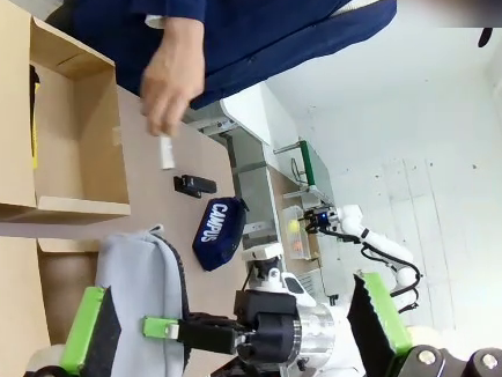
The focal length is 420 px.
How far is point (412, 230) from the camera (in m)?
3.22
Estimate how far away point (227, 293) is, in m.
1.04
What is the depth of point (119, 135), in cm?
61.3
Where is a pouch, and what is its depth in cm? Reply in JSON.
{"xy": [220, 233], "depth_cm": 98.2}
